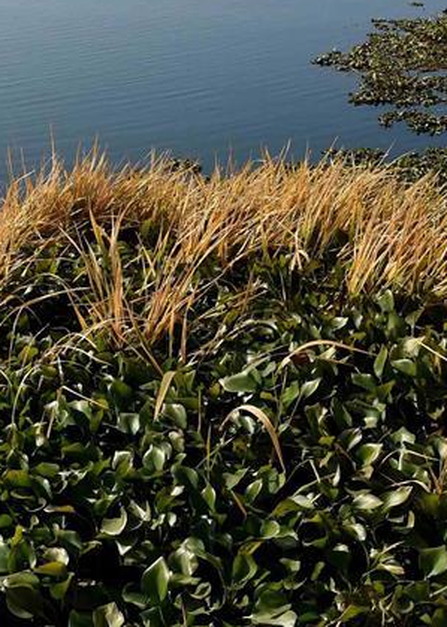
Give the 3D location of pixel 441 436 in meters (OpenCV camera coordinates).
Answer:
(0.73, 0.41, 3.45)

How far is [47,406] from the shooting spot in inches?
132

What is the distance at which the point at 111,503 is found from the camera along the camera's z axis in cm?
302

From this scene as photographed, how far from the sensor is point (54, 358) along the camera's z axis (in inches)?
144

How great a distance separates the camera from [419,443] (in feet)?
11.1

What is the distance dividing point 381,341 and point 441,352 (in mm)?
221

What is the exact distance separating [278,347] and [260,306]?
31 cm

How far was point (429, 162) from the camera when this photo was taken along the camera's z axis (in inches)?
292

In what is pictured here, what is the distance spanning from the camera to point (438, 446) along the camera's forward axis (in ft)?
10.9

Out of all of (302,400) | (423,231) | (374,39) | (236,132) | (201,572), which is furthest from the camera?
(374,39)

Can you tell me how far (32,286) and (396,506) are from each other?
5.68ft

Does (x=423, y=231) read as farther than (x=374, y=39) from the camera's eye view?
No

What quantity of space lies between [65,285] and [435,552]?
185 centimetres

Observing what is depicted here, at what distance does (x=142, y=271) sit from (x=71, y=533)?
1503 millimetres

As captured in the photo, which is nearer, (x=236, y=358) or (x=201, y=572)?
(x=201, y=572)

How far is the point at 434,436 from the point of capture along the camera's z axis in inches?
132

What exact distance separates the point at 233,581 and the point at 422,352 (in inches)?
47.4

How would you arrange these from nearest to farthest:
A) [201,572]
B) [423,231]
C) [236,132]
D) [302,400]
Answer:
[201,572]
[302,400]
[423,231]
[236,132]

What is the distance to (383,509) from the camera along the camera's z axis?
3.08 metres

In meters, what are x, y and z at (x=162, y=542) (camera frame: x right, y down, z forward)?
(-0.18, 0.66, 2.99)

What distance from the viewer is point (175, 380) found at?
350 centimetres

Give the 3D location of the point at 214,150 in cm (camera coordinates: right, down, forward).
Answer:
(-7, -129, 788)

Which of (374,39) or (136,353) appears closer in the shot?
(136,353)
